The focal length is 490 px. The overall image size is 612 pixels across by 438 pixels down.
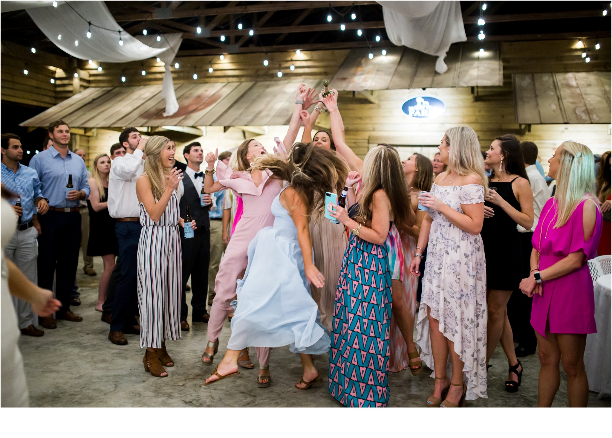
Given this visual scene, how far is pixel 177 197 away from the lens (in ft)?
12.2

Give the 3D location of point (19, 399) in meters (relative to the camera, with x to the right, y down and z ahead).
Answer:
(-1.02, 0.64, 1.74)

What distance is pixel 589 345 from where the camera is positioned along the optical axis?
10.8 ft

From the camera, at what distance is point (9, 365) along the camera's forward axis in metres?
1.69

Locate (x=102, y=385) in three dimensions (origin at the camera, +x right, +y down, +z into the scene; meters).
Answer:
(-1.36, 1.12, 3.28)

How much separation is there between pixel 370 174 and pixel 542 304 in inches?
45.7

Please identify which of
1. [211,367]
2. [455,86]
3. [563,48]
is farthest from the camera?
[563,48]

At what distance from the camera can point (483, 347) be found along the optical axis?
9.62ft

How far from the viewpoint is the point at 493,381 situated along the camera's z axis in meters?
3.46

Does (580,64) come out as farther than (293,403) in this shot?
Yes

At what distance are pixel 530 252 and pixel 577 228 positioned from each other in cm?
196

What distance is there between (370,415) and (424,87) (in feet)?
18.6

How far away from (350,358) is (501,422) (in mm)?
883

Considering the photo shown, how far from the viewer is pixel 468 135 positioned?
2.87 meters

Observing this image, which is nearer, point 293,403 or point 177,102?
point 293,403

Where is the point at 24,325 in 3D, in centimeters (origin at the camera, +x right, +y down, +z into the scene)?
(-247, 93, 429)

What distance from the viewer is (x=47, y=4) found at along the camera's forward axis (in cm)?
529

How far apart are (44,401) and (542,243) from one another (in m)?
3.07

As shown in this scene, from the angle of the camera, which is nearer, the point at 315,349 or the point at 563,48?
the point at 315,349

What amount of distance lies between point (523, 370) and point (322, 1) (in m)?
5.98

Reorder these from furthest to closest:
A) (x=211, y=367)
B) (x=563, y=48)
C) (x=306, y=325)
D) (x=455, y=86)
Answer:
(x=563, y=48) > (x=455, y=86) > (x=211, y=367) > (x=306, y=325)

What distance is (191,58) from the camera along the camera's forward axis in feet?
34.3

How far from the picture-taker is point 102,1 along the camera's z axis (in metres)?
5.71
